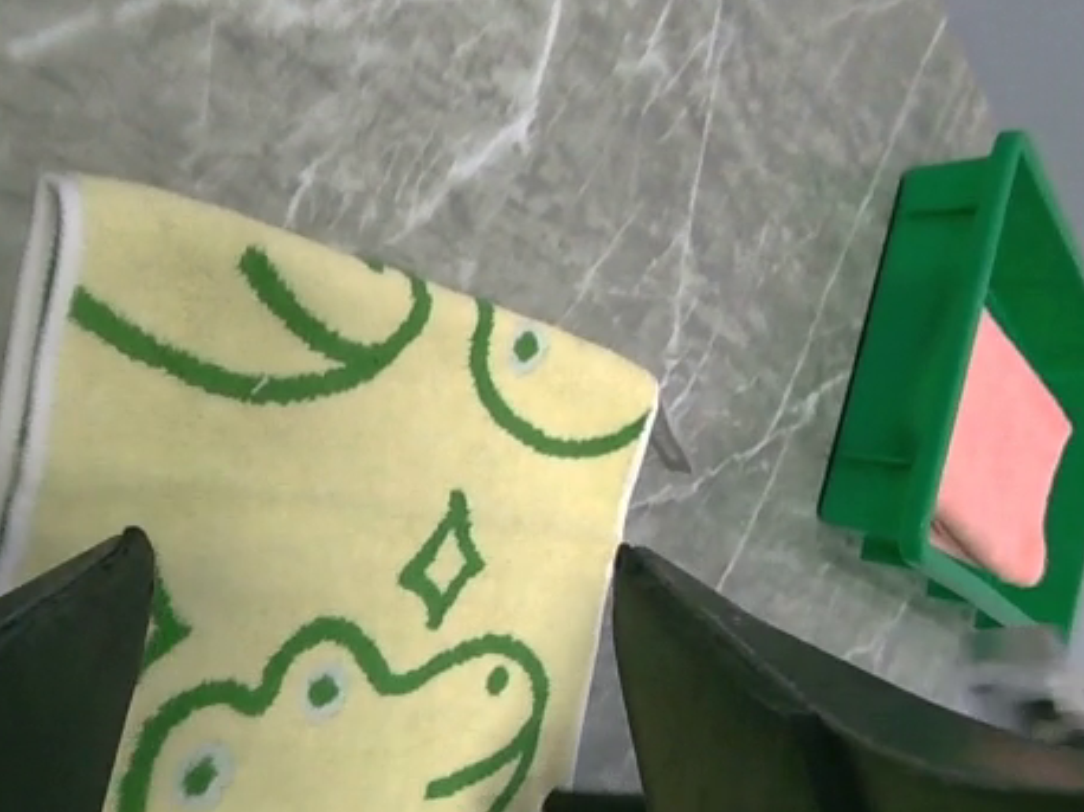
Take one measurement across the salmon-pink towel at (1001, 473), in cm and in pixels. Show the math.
True size: about 13.4 cm
Endpoints: (985, 566), (1023, 359)
Size in the image = sqrt((1023 - 985)^2 + (566 - 359)^2) = 210 px
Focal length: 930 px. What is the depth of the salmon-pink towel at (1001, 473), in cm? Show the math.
Distance from the camera = focal length * true size / size in the image = 930 * 13.4 / 210 = 59.3 cm
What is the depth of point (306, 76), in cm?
26.8
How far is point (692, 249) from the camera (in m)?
0.409
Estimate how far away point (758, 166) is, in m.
0.438
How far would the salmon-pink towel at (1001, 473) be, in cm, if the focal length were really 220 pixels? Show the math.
Distance from the camera = focal length * true size / size in the image = 220 * 13.4 / 210 = 14.0 cm
